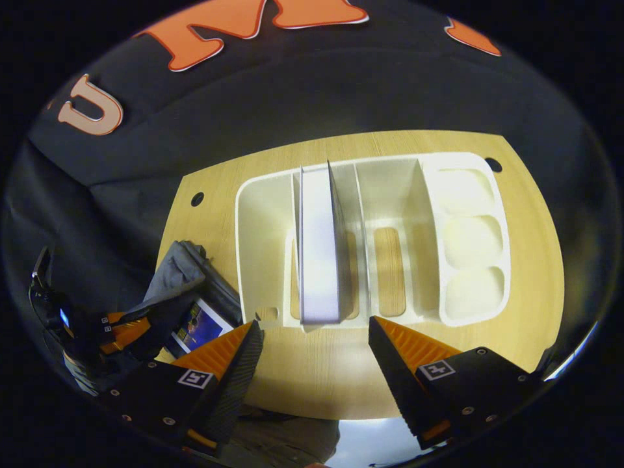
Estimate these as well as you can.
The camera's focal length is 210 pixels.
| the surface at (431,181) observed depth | 0.205 metres. |
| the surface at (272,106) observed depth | 0.363 metres. |
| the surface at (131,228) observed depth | 0.688 metres. |
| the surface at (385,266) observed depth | 0.344 metres. |
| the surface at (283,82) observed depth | 0.294 metres. |
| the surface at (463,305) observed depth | 0.170 metres. |
